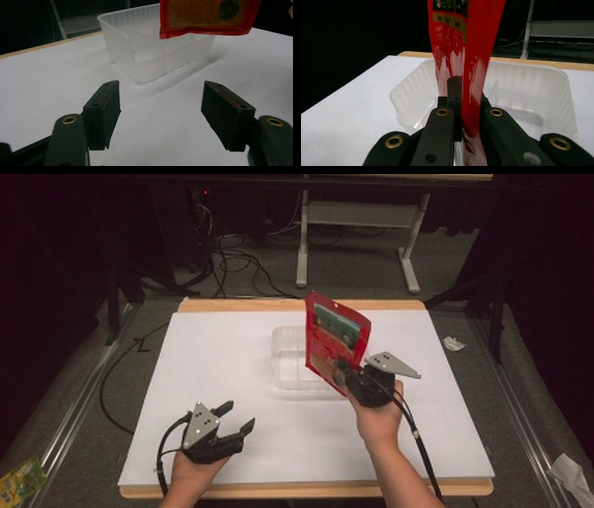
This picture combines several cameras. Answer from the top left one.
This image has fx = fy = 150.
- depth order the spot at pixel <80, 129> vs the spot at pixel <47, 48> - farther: spot at pixel <47, 48>
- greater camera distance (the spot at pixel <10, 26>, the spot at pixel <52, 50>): spot at pixel <10, 26>
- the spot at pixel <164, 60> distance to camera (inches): 10
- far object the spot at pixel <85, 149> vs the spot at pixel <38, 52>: spot at pixel <38, 52>
